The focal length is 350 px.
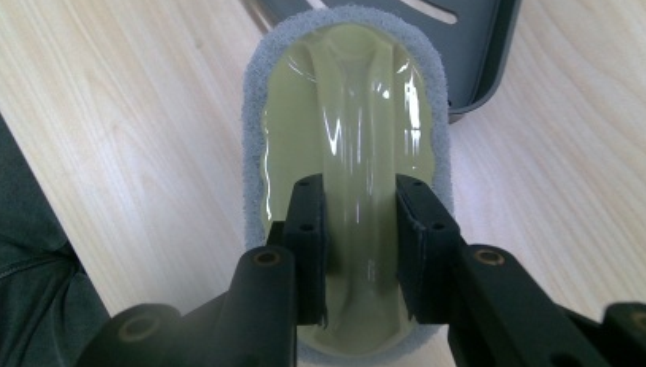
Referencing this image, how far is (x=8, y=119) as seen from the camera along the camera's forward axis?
24.6cm

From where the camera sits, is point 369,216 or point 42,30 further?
point 42,30

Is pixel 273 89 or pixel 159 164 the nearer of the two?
pixel 273 89

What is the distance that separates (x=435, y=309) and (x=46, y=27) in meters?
0.308

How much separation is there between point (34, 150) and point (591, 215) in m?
0.375

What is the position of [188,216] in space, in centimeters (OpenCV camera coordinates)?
(-9.2, 2.3, 23.6)

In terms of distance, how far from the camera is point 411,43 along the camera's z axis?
131mm

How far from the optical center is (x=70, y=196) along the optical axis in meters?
0.242

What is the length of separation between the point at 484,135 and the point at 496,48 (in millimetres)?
52

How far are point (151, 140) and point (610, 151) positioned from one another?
298 millimetres

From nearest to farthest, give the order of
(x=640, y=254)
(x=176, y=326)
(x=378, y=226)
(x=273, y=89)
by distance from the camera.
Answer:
(x=176, y=326) < (x=378, y=226) < (x=273, y=89) < (x=640, y=254)

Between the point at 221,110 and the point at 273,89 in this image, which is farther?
the point at 221,110

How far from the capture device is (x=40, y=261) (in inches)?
14.35

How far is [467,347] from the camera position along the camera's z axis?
6.8cm

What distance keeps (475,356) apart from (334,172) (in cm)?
5.3

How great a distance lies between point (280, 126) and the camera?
0.384 ft

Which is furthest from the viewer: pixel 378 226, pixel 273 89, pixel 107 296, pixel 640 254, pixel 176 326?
pixel 107 296

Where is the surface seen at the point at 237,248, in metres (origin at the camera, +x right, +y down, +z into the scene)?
(-0.058, 0.044, 0.233)

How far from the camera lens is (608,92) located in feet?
0.692

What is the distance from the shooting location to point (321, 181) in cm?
10.1

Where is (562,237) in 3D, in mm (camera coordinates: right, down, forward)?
(151, 34, 213)

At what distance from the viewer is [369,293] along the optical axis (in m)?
0.094

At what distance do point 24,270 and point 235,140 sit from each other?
0.991 ft
